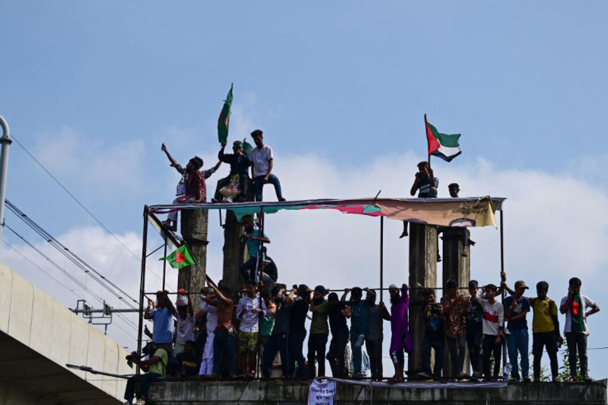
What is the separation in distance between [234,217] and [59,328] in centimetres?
510

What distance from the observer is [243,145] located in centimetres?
2202

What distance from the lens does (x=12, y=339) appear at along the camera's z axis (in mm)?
21710

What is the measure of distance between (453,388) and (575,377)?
1.92 m

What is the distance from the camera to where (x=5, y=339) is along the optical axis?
21.7 m

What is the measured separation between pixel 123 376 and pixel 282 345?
3.17 m

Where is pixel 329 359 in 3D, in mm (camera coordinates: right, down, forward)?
(402, 2513, 18291)

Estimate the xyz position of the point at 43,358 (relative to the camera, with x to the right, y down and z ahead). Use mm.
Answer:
(-5290, 3180, 23142)

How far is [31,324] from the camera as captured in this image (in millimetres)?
22241

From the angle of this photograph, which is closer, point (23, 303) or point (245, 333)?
point (245, 333)

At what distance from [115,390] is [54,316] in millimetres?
4605

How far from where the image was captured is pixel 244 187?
21.5 meters

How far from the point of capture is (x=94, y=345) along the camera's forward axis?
2549 centimetres

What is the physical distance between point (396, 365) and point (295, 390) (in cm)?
164

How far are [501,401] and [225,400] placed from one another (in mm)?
4295

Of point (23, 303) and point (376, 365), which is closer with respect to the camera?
point (376, 365)

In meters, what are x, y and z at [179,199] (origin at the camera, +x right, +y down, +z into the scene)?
(-2.35, -0.06, 21.46)

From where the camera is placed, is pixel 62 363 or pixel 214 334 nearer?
pixel 214 334

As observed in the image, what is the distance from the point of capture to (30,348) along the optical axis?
22.3 metres

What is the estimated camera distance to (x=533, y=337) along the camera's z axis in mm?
17617

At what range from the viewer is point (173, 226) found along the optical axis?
2081 centimetres
